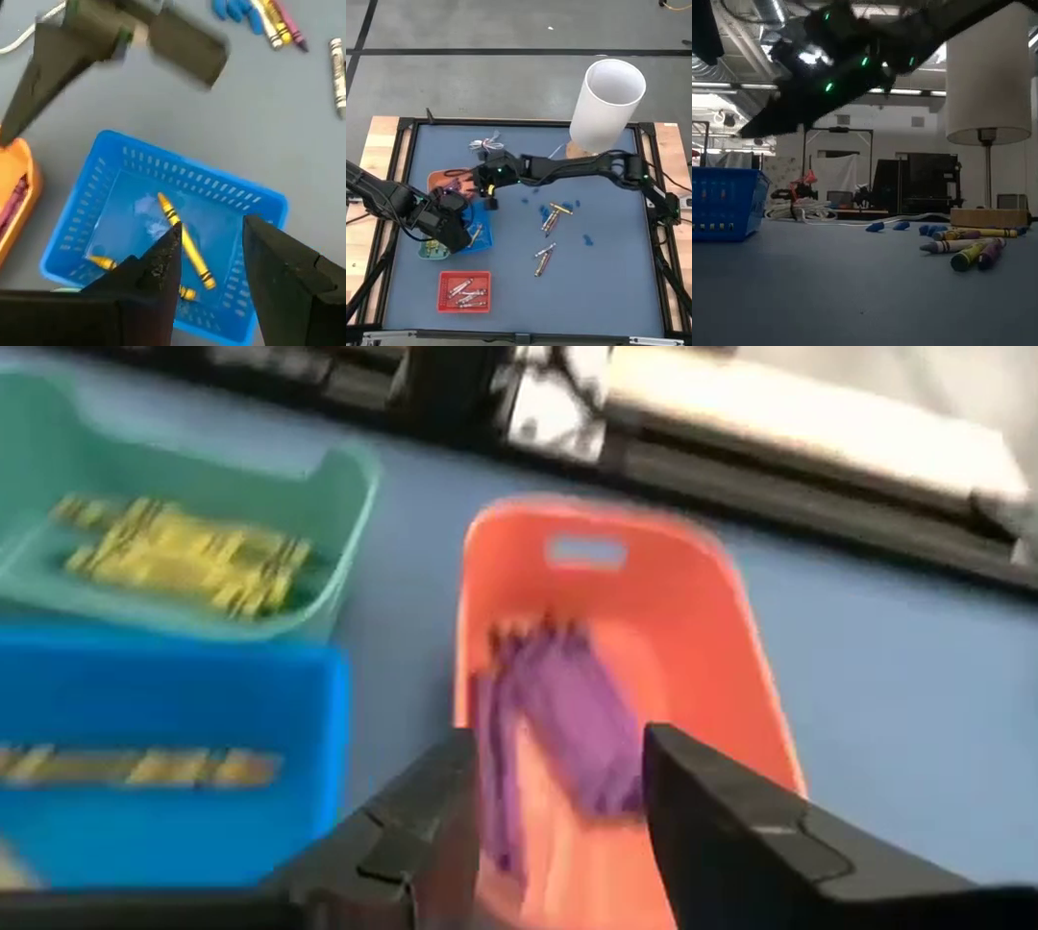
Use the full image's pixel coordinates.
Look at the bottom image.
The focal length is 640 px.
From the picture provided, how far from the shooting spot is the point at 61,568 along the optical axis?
0.249 meters

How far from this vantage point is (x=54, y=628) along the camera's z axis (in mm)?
170

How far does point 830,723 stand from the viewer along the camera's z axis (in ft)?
0.952

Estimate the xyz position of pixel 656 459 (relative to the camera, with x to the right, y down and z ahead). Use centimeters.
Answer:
(7.5, -9.8, 36.2)

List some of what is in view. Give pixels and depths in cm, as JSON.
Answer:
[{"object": "orange tray", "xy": [678, 649], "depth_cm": 26.7}]

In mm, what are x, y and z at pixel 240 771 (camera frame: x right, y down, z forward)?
(-93, 44, 208)

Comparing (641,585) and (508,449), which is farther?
(508,449)

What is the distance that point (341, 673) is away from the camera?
184mm

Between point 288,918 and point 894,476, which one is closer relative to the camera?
point 288,918

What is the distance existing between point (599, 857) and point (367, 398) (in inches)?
10.10

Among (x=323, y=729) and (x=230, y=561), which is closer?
(x=323, y=729)

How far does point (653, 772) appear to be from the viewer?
9.7 centimetres

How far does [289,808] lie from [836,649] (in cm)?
26.1

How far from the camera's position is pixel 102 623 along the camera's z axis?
179 millimetres

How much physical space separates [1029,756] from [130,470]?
1.369 ft

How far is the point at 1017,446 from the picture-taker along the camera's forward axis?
7.432 feet

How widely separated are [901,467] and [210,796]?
1.413 ft

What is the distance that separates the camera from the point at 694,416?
401 millimetres
